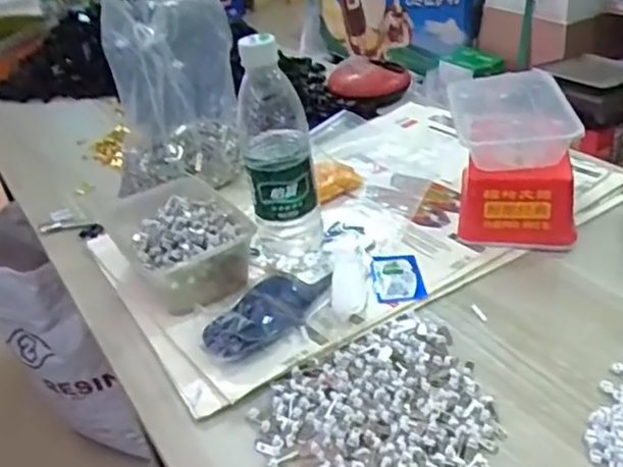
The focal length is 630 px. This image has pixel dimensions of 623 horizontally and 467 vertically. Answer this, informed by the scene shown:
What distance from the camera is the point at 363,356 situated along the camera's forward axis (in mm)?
519

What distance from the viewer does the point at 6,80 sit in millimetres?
1054

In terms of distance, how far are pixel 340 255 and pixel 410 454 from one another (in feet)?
0.783

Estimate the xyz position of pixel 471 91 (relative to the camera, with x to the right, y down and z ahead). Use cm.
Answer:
(17.5, -15.5, 69.2)

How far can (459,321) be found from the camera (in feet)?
1.812

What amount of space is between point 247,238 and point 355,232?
0.132 m

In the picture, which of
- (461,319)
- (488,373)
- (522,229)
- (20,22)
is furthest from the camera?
(20,22)

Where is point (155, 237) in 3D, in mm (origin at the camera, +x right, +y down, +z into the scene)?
(-147, 3, 601)

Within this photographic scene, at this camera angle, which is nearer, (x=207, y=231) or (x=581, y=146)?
(x=207, y=231)

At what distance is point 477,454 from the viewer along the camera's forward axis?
0.439m

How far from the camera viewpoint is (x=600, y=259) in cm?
61.0

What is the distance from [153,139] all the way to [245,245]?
8.48 inches

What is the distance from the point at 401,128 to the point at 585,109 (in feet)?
3.119

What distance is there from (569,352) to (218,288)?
0.314 m

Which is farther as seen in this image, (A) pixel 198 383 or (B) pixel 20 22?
(B) pixel 20 22

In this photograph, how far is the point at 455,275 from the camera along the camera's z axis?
601 millimetres

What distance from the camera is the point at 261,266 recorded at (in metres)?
0.644

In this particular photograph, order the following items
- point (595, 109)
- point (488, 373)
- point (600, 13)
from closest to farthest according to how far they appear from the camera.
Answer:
point (488, 373) < point (595, 109) < point (600, 13)

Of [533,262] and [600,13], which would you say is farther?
[600,13]

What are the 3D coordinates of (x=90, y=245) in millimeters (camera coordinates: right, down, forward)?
(-244, 13, 702)

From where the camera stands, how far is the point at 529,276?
601mm

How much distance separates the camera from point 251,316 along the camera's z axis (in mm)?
533

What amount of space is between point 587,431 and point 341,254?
0.279 m
